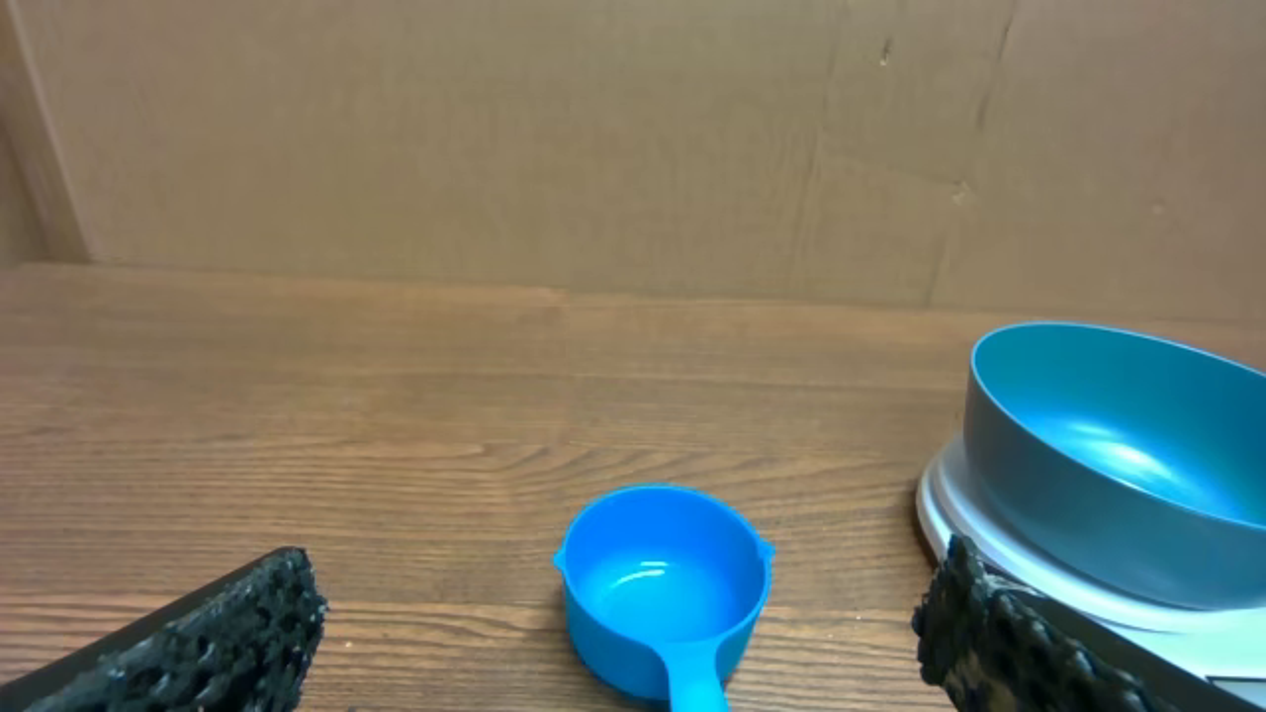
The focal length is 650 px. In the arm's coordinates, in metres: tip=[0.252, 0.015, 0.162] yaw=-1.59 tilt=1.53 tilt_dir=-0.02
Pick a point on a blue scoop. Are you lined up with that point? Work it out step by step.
Blue scoop: pixel (661, 560)
Where the gripper would land if lowered straight down: below the image
Gap right in the image: about 0.025 m
Gap up in the image: about 0.161 m
Image right, in the arm's axes = (cos(yaw), sin(yaw)) = (cos(-1.59), sin(-1.59)) = (-0.019, -1.000)
Image up, in the arm's axes = (-sin(yaw), cos(yaw)) = (1.000, -0.019)
Move = gap right * image right + gap up * image up = 0.025 * (-0.019, -1.000) + 0.161 * (1.000, -0.019) = (0.161, -0.028) m
New position = tip + move = (0.252, 0.015) + (0.161, -0.028) = (0.413, -0.013) m
Distance to move = sqrt(0.161^2 + (-0.028)^2) = 0.163 m
Lined up (within 0.02 m)? 0.163 >= 0.02, so no
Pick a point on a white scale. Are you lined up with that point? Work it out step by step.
White scale: pixel (1211, 641)
Where the gripper would land if lowered straight down: below the image
Gap right in the image: about 0.264 m
Gap up in the image: about 0.119 m
Image right, in the arm's axes = (cos(yaw), sin(yaw)) = (cos(-1.59), sin(-1.59)) = (-0.019, -1.000)
Image up, in the arm's axes = (-sin(yaw), cos(yaw)) = (1.000, -0.019)
Move = gap right * image right + gap up * image up = 0.264 * (-0.019, -1.000) + 0.119 * (1.000, -0.019) = (0.114, -0.266) m
New position = tip + move = (0.252, 0.015) + (0.114, -0.266) = (0.366, -0.251) m
Distance to move = sqrt(0.114^2 + (-0.266)^2) = 0.289 m
Lined up (within 0.02 m)? 0.289 >= 0.02, so no
